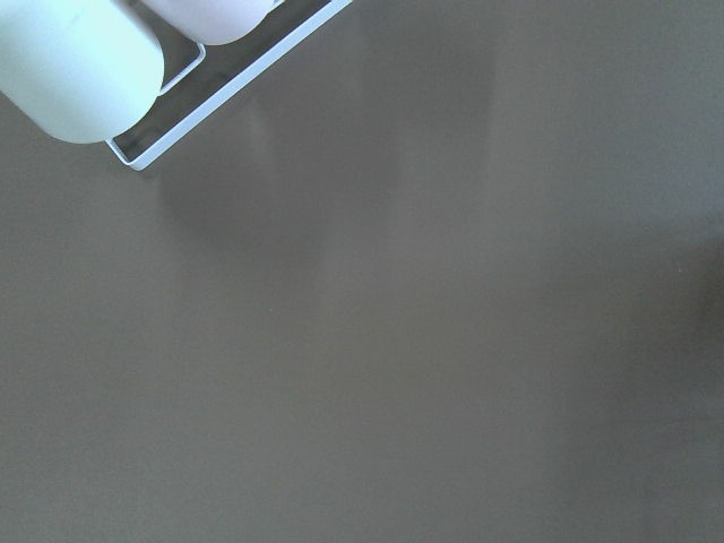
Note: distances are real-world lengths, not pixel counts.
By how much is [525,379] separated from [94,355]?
0.276 metres

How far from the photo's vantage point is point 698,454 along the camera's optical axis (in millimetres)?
320

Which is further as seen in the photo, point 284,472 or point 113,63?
point 284,472

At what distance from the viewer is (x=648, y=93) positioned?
13.39 inches

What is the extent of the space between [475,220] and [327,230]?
9.6 centimetres

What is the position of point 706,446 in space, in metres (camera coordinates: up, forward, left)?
(-0.105, 0.320, -0.210)

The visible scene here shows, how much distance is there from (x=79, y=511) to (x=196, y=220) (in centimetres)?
20.0

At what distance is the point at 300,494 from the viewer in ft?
1.077

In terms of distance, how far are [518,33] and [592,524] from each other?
1.033 feet

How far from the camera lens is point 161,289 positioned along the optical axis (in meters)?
0.344

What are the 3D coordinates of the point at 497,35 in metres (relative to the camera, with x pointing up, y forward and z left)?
(0.158, 0.348, -0.089)

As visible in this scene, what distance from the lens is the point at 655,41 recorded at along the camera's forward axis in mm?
343

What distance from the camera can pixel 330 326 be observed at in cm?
33.7

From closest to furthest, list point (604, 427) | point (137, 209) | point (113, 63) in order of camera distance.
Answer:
point (113, 63), point (604, 427), point (137, 209)

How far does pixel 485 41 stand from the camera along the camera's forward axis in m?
0.348

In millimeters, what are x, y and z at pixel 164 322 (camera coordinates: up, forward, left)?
(-31, 342, 128)

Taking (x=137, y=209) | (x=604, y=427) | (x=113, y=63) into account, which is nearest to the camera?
(x=113, y=63)

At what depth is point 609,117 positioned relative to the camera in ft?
1.116

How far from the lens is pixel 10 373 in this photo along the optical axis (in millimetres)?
343

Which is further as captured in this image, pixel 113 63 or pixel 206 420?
pixel 206 420

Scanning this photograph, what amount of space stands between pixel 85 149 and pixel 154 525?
25.0 centimetres

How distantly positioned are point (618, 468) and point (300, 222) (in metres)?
0.250
